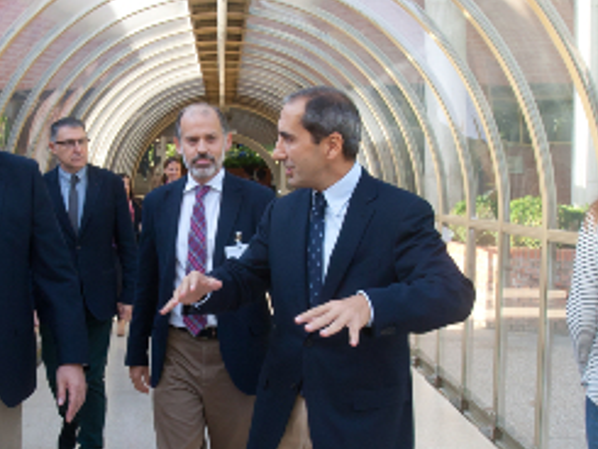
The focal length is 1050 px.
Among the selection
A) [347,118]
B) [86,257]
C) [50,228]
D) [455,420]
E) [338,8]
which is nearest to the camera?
[347,118]

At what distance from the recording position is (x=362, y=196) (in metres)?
2.98

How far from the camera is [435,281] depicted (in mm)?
2765

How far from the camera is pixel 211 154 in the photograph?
4.01 meters

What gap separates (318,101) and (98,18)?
7.48m

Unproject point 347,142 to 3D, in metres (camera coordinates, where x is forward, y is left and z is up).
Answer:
(3.01, -0.13, 0.23)

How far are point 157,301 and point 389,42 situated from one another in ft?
19.0

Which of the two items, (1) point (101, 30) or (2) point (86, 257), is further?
(1) point (101, 30)

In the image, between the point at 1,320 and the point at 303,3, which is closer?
the point at 1,320

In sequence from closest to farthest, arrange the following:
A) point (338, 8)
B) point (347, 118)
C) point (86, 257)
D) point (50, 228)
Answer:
point (347, 118), point (50, 228), point (86, 257), point (338, 8)

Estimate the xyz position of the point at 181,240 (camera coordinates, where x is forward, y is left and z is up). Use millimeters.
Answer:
(4047, 455, -62)

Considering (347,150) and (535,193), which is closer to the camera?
(347,150)

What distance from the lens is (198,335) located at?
12.6 feet

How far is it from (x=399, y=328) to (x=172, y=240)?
1565 mm

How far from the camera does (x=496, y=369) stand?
723 centimetres

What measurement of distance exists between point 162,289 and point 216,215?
353mm

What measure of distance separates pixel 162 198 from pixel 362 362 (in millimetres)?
1502

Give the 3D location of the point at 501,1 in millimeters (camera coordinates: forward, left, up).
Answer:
(6273, -1147, 1274)

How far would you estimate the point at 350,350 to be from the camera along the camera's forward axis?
2.90m

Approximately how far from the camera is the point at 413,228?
9.62 ft

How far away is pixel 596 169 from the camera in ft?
17.6

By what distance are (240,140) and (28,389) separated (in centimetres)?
2735

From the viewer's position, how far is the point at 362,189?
2.99 metres
